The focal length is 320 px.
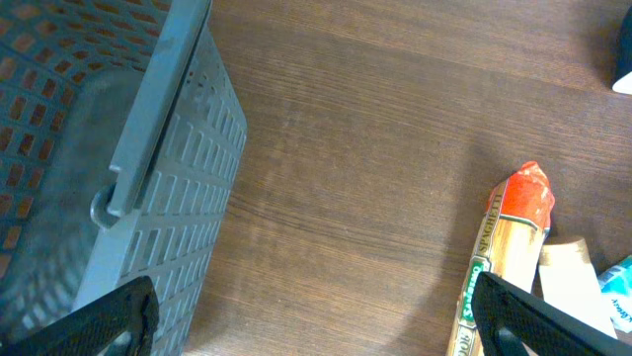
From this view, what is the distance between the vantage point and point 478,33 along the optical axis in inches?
17.23

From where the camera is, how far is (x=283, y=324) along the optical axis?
39.8 centimetres

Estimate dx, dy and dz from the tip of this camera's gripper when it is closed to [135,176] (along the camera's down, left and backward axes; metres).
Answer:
(-0.035, 0.080, -0.047)

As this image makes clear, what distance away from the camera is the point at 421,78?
433 millimetres

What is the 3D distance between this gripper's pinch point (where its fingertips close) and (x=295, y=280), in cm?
32.4

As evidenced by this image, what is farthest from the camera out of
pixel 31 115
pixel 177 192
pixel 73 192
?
pixel 73 192

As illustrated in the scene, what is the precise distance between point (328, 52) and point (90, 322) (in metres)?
0.432

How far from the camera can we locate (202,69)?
224 mm

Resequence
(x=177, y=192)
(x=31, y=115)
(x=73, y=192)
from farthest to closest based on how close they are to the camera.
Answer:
(x=73, y=192)
(x=31, y=115)
(x=177, y=192)

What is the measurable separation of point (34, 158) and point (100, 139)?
0.071 m

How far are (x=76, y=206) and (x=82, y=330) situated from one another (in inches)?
16.68

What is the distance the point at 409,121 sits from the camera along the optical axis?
1.396ft

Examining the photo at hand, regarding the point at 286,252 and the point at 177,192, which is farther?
the point at 286,252

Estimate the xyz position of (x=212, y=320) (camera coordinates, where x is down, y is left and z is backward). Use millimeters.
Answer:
(179, 132, -402)

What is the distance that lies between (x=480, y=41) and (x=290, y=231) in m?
0.364

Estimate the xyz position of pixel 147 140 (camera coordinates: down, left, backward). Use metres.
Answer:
(-0.017, 0.076, -0.143)

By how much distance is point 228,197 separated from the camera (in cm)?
41.4

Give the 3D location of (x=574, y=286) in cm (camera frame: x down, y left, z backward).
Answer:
(11.9, -28.4, -35.1)

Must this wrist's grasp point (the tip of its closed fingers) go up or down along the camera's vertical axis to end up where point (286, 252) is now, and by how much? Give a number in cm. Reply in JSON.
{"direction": "down", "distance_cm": 6.0}

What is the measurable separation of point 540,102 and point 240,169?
0.408 metres

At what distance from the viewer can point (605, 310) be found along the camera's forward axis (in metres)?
0.351

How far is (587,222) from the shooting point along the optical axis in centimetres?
39.8

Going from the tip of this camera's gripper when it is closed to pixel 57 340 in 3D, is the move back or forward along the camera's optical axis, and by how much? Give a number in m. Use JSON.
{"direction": "back", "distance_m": 0.034}

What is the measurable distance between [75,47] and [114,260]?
0.345 meters

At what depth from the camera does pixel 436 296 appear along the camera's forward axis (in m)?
0.395

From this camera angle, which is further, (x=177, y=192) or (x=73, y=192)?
(x=73, y=192)
